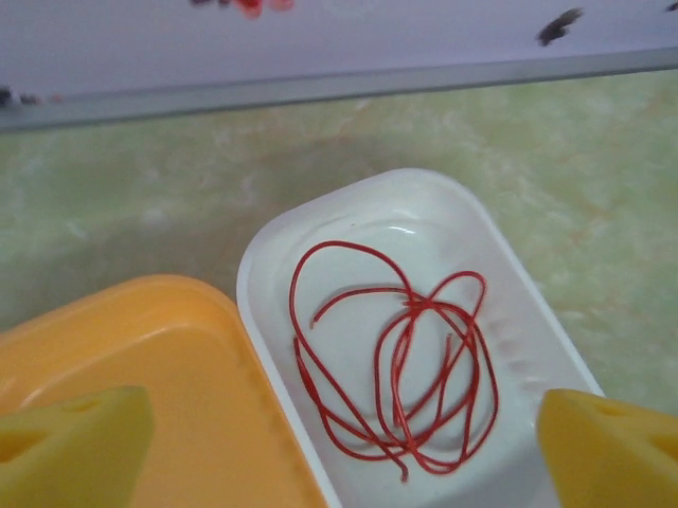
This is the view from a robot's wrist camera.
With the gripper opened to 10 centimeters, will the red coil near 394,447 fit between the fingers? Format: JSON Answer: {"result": false}
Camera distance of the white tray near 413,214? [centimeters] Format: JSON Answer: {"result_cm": 29.5}
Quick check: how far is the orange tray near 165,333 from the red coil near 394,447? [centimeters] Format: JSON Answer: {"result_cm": 16.3}
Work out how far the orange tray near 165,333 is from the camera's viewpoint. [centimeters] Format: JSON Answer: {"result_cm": 26.4}
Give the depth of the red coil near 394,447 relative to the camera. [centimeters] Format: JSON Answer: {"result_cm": 26.6}
